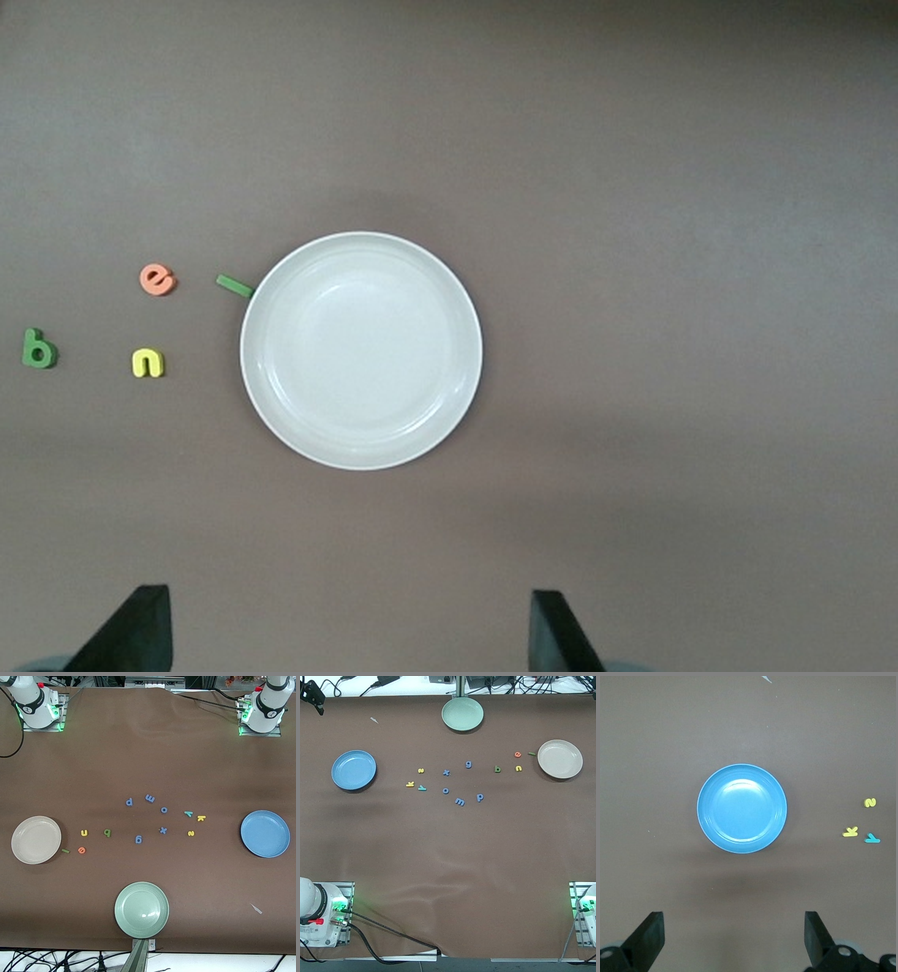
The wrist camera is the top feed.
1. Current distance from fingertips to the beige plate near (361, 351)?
About 14.5 inches.
